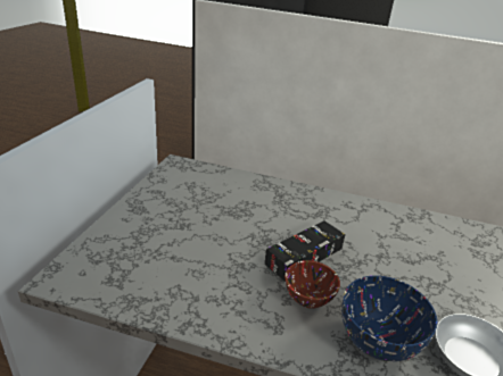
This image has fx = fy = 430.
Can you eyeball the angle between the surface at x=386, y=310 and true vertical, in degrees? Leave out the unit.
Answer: 39
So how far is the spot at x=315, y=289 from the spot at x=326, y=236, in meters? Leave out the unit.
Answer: 0.126
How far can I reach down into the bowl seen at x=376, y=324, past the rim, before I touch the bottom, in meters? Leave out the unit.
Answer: 0.073
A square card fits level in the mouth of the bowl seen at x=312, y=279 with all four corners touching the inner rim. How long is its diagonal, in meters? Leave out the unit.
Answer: 0.094
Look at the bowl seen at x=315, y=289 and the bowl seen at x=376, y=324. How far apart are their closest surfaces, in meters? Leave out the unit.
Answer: 0.021
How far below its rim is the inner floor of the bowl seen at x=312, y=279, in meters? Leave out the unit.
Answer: 0.045
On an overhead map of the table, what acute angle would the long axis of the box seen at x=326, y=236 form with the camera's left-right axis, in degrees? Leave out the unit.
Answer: 40
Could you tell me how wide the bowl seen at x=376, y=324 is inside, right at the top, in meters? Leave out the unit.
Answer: 0.145
